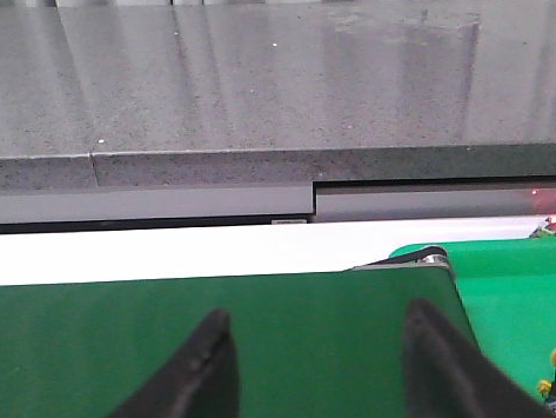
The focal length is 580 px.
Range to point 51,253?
That's 60.5 cm.
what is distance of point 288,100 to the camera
That's 67.8 cm.
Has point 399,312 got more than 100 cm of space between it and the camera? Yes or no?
No.
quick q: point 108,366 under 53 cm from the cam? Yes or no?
Yes.
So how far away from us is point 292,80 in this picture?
73.3 cm or so.
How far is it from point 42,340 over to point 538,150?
About 47.0 cm.
